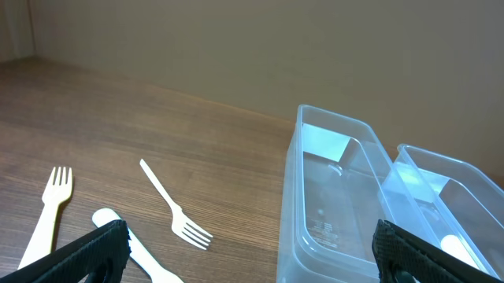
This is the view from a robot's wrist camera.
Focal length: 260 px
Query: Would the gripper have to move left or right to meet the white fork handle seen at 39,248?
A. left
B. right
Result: A. left
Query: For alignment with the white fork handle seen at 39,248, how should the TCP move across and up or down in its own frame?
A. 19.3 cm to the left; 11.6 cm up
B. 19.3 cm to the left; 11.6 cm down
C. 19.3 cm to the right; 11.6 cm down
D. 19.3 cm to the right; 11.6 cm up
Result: B. 19.3 cm to the left; 11.6 cm down
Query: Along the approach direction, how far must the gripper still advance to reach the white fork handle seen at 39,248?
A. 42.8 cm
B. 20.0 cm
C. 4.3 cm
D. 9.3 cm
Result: D. 9.3 cm
